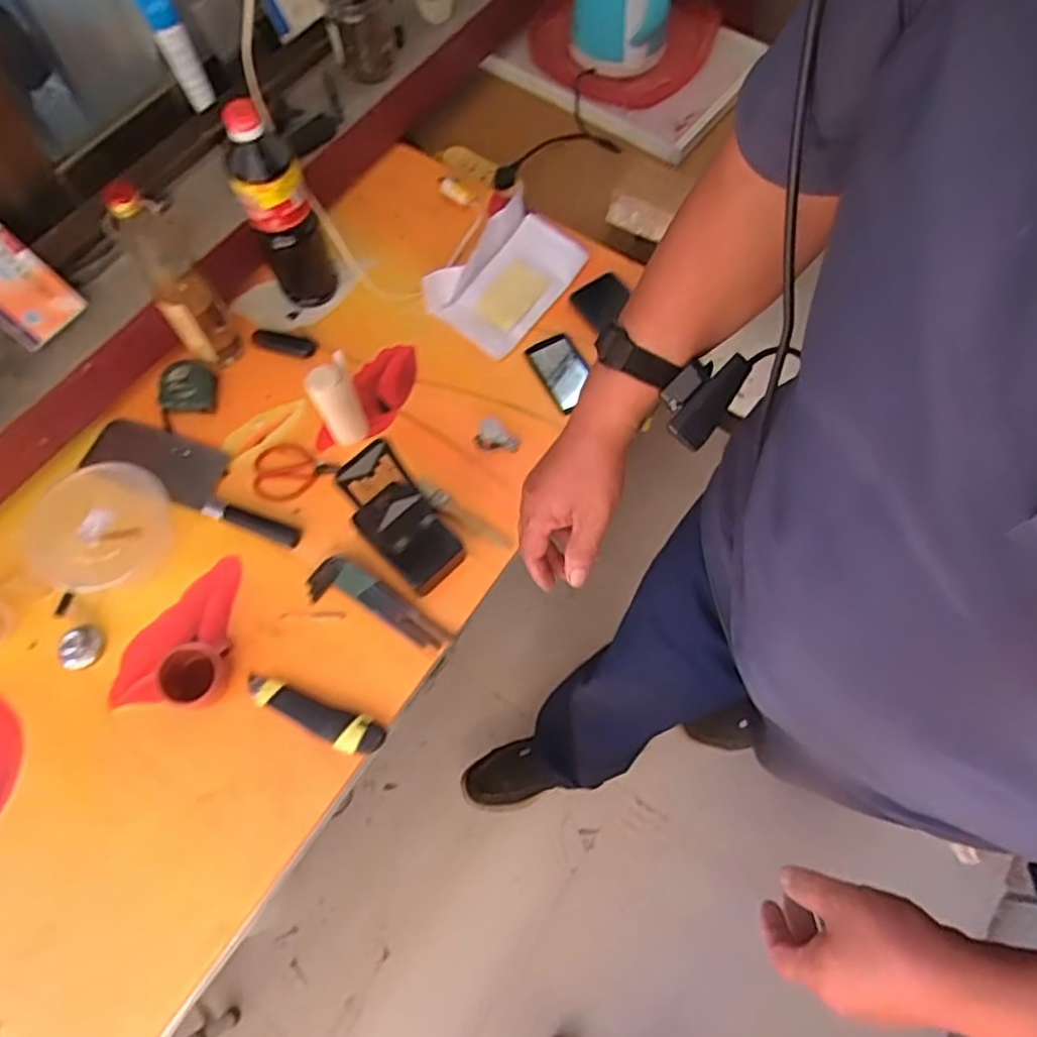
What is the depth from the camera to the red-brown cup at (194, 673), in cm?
73.8
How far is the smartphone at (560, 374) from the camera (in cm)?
90.4
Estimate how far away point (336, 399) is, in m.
0.793
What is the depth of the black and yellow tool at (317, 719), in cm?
73.4
